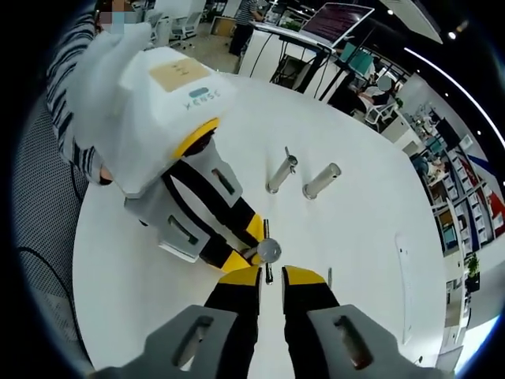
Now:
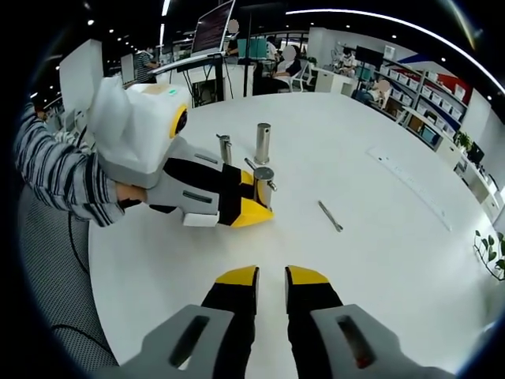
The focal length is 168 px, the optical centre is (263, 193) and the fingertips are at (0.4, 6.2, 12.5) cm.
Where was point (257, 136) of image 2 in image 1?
[321, 172]
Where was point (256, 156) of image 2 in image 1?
[307, 186]
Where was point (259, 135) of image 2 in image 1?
[324, 173]
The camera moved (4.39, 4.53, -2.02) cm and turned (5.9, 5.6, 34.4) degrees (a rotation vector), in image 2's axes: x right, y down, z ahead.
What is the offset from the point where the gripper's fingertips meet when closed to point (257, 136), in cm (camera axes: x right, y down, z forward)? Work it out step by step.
In image 1: (321, 172)
Lens distortion: too large to triangulate
Depth by eye: about 24.1 cm
Right of the camera: about -0.9 cm
Down from the camera: about -8.5 cm
Offset = (right, down, depth) - fingertips = (-0.9, -8.5, 24.1) - (0.4, 6.2, 12.5) = (-1.3, -14.7, 11.6) cm
Between the fingers? no
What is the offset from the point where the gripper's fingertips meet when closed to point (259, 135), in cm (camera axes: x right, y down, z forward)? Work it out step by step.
In image 1: (324, 173)
Lens distortion: too large to triangulate
Depth by eye: about 23.6 cm
Right of the camera: about -0.6 cm
Down from the camera: about -8.5 cm
Offset = (right, down, depth) - fingertips = (-0.6, -8.5, 23.6) - (0.4, 6.2, 12.5) = (-1.0, -14.7, 11.1) cm
Between the fingers? no
